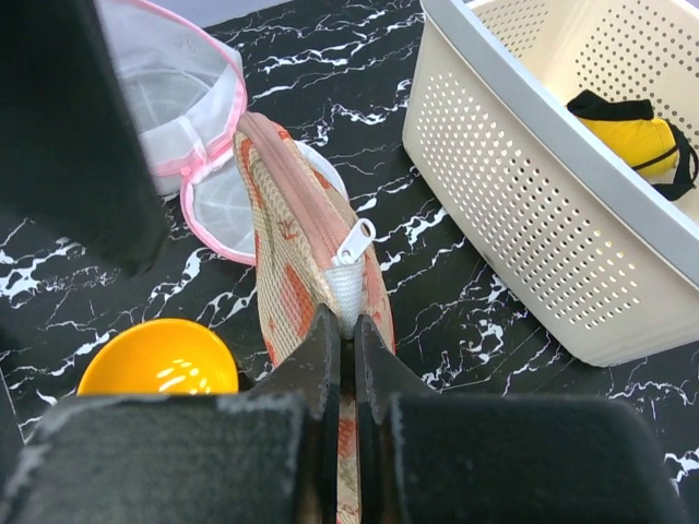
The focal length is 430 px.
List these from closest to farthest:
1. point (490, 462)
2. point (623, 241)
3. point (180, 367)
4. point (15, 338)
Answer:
1. point (490, 462)
2. point (623, 241)
3. point (180, 367)
4. point (15, 338)

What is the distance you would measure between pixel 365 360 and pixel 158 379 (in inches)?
11.51

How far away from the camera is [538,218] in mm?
335

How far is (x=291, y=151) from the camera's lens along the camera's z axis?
153 millimetres

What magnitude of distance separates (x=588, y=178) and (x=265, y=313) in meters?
0.220

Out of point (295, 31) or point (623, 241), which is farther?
point (295, 31)

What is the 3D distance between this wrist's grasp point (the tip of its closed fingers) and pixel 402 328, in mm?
260

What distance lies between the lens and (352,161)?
19.09 inches

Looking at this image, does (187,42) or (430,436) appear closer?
(430,436)

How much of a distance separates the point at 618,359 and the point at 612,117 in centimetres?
23.0

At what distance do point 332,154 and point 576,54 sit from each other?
31.3 centimetres

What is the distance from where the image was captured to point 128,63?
0.455 m

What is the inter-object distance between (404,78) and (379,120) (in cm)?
8.6

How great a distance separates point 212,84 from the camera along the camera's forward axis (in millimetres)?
477

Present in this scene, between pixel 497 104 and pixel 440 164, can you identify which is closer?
pixel 497 104

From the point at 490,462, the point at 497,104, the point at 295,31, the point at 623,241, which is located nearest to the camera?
the point at 490,462

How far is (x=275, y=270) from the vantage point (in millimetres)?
158

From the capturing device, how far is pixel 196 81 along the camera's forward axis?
1.596ft

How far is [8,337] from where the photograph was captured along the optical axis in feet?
1.199

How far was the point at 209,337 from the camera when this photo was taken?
12.74 inches

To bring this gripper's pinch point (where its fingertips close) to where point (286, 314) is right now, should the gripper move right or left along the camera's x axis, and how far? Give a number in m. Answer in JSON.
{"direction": "left", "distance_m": 0.024}

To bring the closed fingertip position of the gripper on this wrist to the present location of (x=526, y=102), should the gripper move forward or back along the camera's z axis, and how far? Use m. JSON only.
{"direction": "forward", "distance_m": 0.135}

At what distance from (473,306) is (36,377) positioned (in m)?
0.392

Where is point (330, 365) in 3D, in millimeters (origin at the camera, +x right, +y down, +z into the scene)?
(-5, 23, 98)

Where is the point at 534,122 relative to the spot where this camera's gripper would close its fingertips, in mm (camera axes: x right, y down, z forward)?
(123, -116, 136)

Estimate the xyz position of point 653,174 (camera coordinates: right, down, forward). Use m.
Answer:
(0.300, -0.093, 0.423)

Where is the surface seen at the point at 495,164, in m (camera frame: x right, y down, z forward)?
(0.116, -0.084, 0.349)
